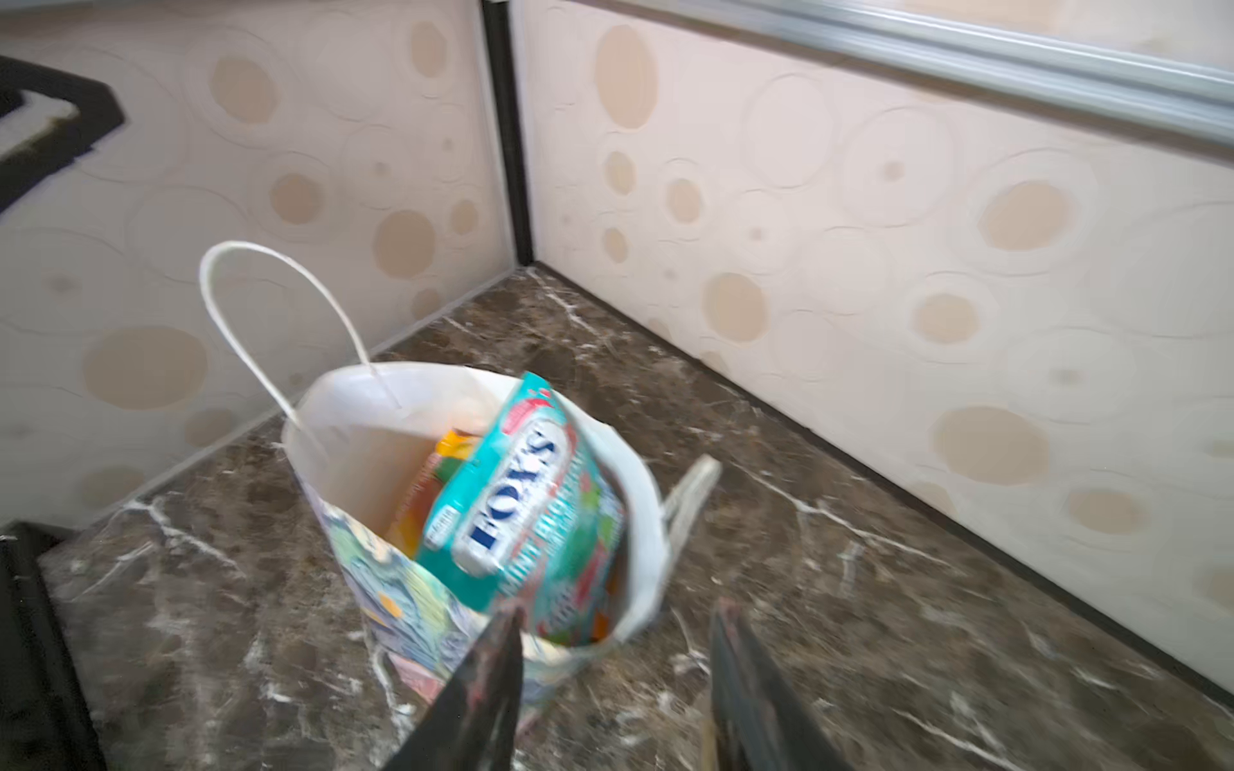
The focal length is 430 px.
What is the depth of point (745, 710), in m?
0.07
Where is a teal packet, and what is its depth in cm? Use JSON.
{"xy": [524, 523], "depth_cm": 26.4}
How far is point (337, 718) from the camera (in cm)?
38.8
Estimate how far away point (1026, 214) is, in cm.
37.3
